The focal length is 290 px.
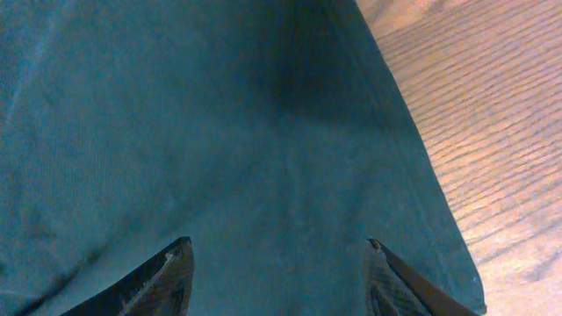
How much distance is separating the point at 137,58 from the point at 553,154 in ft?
0.887

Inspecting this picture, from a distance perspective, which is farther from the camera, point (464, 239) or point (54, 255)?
point (54, 255)

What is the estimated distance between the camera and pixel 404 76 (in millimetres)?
175

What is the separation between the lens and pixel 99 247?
20.2 centimetres

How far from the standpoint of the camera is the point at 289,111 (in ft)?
0.603

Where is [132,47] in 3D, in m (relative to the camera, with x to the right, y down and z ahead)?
(-0.098, -0.073, 0.190)

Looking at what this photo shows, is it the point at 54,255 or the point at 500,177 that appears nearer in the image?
the point at 500,177

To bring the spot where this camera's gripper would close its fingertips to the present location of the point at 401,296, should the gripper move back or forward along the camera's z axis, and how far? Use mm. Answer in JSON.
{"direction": "back", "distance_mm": 28}

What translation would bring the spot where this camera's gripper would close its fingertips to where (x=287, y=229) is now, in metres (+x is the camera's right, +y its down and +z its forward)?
(0.006, 0.014, 0.097)

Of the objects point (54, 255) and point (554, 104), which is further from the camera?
point (54, 255)

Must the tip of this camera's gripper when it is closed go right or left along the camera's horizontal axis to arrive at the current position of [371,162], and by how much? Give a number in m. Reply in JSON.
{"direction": "right", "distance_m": 0.060}

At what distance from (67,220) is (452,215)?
263 millimetres

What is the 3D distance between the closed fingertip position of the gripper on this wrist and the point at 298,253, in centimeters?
10.3

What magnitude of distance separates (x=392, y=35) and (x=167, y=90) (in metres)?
0.149

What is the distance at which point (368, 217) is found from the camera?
0.610 feet

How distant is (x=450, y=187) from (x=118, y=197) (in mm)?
220

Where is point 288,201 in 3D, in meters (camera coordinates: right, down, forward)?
(0.007, 0.030, 0.190)

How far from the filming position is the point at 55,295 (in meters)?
0.209

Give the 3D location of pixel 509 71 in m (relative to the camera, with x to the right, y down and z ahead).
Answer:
(0.139, -0.051, 0.169)

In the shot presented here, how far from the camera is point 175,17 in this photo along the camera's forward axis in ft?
0.606

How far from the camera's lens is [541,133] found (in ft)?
0.562

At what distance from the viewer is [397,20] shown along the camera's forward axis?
0.173m

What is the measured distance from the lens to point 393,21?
17.3 cm

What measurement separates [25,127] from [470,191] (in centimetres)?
30.3

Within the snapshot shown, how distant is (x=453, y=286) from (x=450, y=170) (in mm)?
77
